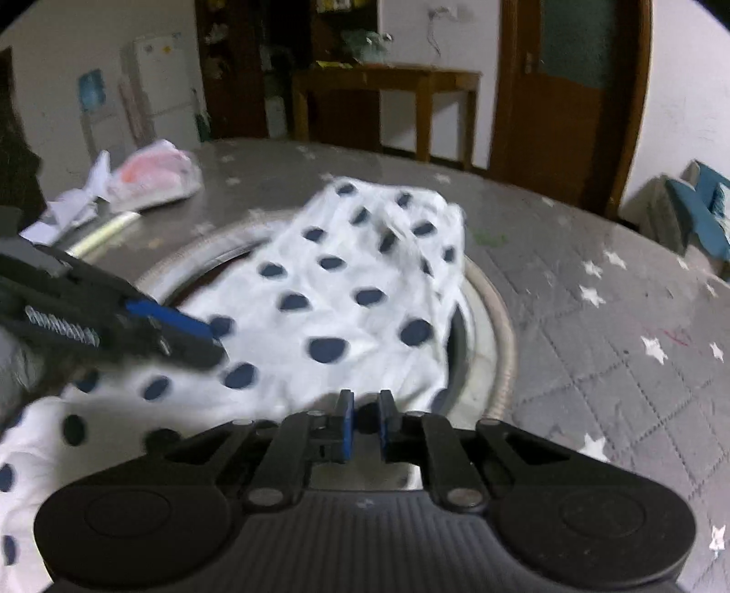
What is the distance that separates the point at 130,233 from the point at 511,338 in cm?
43.7

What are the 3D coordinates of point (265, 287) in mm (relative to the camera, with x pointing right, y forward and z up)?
(-73, 243, 21)

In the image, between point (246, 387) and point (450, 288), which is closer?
point (246, 387)

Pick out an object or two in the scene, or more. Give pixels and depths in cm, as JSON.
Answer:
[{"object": "grey quilted star-print cover", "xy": [616, 329], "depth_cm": 21.1}]

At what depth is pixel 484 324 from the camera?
22.4cm

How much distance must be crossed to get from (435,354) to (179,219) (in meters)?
0.350

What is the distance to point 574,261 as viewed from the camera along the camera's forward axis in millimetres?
276

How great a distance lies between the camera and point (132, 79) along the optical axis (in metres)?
2.008

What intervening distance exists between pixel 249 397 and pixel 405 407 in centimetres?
8.4

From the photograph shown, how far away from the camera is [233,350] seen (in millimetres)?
200

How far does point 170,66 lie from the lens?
2.116 metres

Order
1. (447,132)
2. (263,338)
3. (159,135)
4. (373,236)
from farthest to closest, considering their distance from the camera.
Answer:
(159,135), (447,132), (373,236), (263,338)

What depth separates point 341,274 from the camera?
0.257 meters

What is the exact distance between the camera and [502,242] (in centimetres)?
29.7

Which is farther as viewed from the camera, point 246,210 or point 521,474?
point 246,210

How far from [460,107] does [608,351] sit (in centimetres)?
210.0

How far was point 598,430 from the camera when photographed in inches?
6.13

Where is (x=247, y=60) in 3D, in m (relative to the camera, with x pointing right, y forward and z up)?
(-1.168, 2.510, 2.530)
